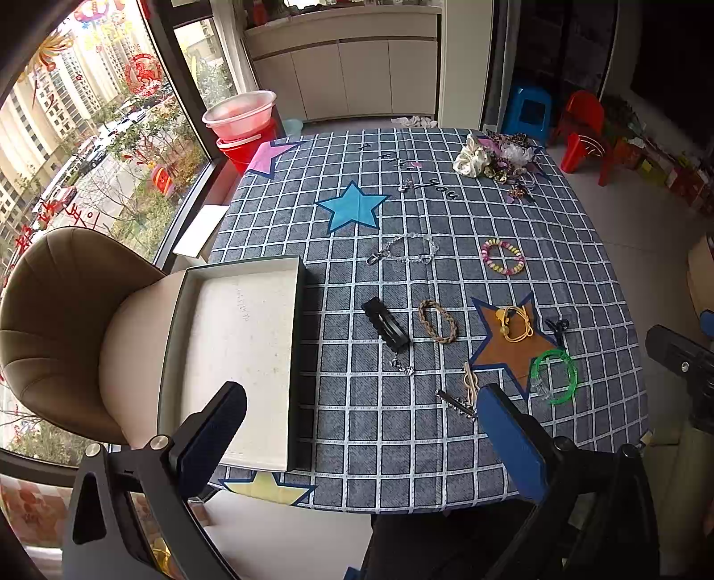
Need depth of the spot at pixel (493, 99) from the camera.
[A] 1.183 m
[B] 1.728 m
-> [A] 1.183 m
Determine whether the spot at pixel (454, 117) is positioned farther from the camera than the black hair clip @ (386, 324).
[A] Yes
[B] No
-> [A] Yes
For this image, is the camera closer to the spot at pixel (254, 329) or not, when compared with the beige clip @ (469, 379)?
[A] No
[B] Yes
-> [A] No
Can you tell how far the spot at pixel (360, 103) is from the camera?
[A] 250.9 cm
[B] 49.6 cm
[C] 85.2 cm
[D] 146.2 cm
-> [D] 146.2 cm
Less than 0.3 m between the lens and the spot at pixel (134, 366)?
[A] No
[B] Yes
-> [A] No
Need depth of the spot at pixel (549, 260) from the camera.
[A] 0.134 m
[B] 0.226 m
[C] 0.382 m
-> [C] 0.382 m
